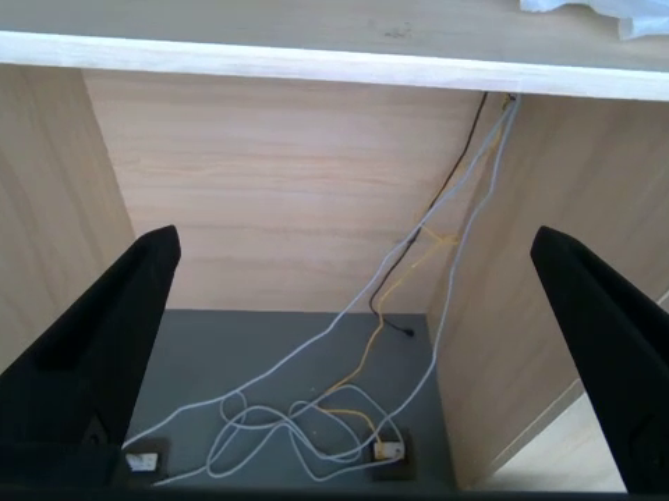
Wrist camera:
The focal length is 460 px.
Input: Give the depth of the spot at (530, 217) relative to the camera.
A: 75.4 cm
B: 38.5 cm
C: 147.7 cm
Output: A
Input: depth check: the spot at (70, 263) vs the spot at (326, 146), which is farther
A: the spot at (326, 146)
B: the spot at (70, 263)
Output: A
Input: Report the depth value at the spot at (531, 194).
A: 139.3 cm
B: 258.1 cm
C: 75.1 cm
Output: C
